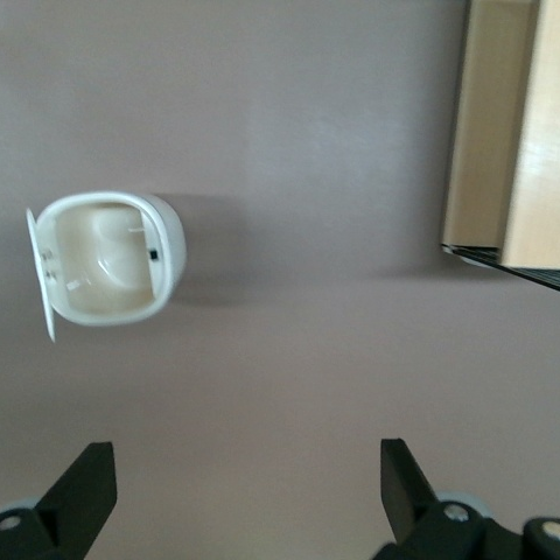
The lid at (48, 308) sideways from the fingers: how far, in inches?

9.0 inches to the left, more or less.

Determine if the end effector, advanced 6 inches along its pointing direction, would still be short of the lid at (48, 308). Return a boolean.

True

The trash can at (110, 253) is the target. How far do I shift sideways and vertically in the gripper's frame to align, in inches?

Shift 7.3 inches to the left and 1.5 inches up.

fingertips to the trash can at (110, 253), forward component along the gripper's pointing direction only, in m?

0.360 meters or so.

